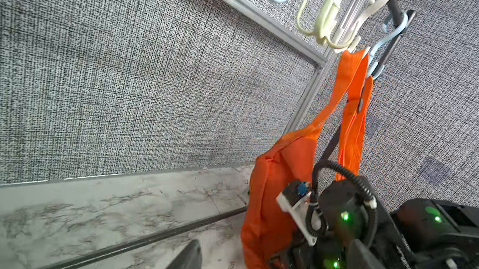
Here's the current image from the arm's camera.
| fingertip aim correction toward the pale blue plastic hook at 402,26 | 24.3 cm right, then 7.5 cm up |
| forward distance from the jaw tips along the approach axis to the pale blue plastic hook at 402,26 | 36.3 cm |
